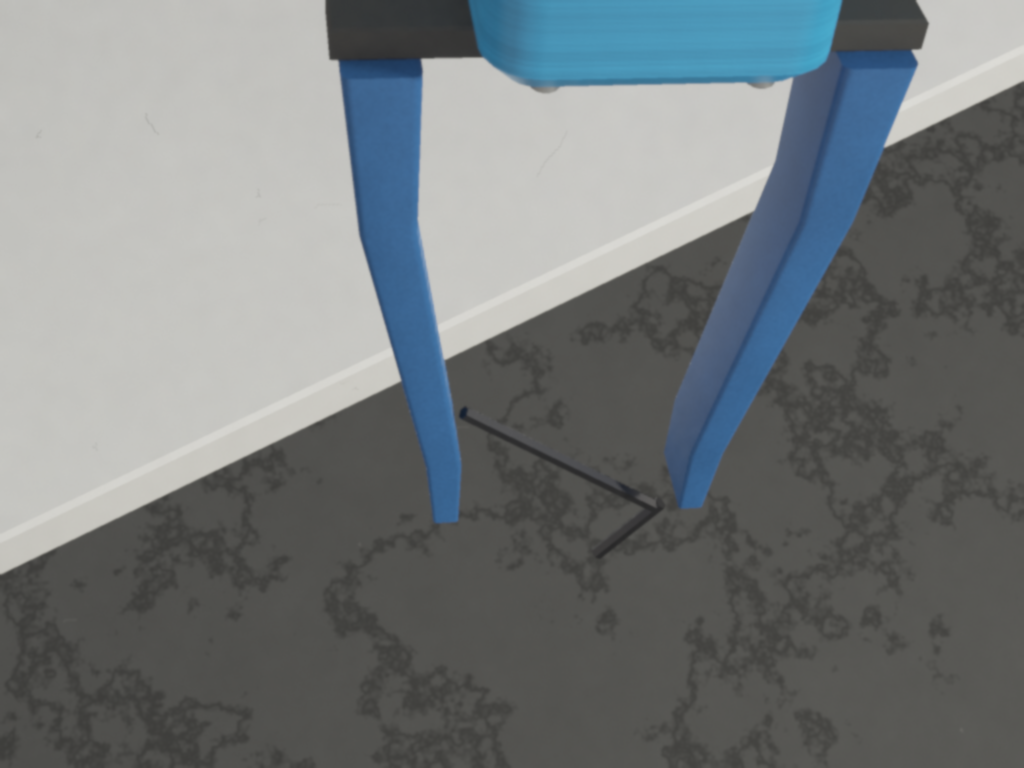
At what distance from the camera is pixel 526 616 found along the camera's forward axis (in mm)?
1371

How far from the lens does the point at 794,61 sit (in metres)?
0.235

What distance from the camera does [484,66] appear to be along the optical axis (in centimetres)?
55.9

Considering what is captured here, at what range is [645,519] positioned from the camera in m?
0.351

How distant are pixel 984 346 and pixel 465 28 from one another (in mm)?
1293

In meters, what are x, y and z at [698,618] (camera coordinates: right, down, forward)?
(0.163, 0.205, 1.370)

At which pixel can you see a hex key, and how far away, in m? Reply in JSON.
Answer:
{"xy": [579, 470], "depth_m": 0.336}

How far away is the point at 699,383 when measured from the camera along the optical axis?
12.77 inches

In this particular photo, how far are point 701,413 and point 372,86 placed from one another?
0.110m

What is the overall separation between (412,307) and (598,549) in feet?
0.320

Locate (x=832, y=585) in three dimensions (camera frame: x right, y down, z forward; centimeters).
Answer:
(28.3, 17.8, 138.1)

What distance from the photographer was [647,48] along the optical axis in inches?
9.03

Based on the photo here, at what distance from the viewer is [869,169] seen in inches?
10.78

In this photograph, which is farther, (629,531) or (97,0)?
(97,0)

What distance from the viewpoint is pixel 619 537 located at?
35.5cm

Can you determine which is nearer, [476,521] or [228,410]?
[228,410]

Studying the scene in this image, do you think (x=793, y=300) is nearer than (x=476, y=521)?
Yes

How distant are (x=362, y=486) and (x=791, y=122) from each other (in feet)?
3.776
